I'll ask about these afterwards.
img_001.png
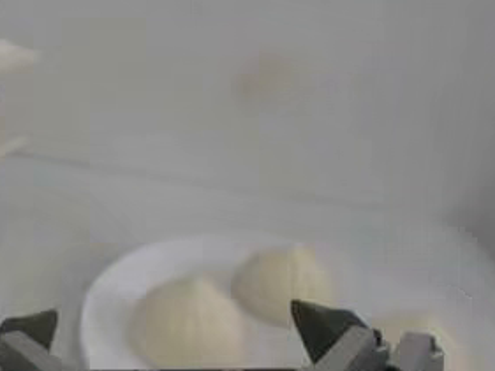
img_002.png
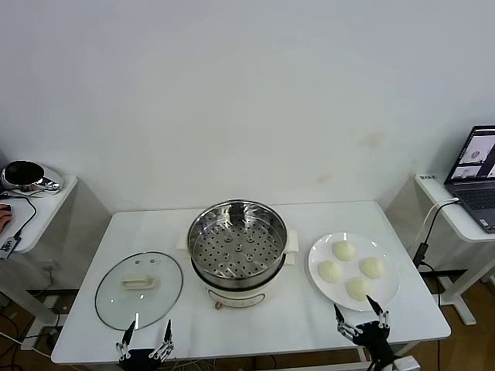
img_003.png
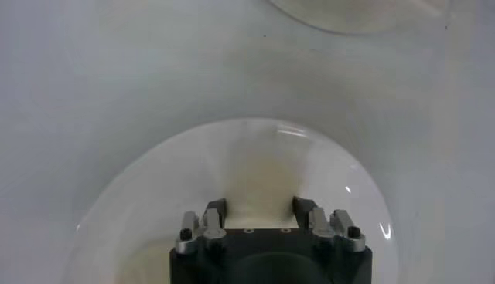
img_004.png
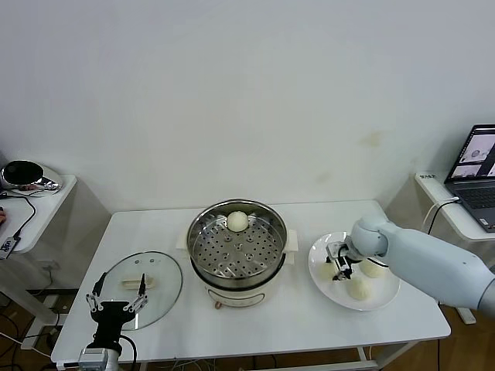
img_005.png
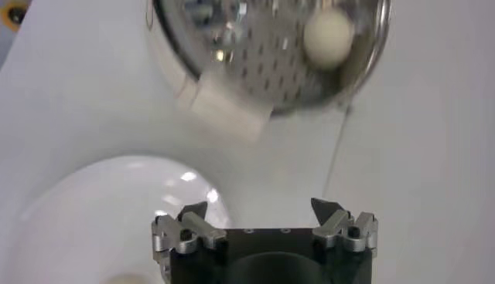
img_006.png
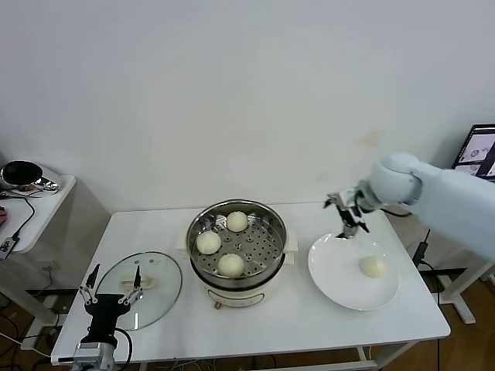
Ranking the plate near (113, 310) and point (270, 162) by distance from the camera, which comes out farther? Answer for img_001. Point (270, 162)
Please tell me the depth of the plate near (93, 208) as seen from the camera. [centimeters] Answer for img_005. 37.1 cm
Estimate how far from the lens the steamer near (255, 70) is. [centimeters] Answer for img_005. 31.9 cm
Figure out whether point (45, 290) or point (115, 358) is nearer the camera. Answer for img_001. Point (115, 358)
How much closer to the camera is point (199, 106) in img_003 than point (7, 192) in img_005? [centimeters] 10.0 cm
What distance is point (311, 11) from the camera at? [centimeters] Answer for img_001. 67.6 cm
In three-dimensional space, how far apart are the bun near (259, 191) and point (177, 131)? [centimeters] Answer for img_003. 9.3 cm
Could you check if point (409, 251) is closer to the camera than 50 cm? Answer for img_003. Yes
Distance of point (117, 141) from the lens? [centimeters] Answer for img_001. 71.6 cm
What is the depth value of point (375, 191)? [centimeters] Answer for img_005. 63.7 cm
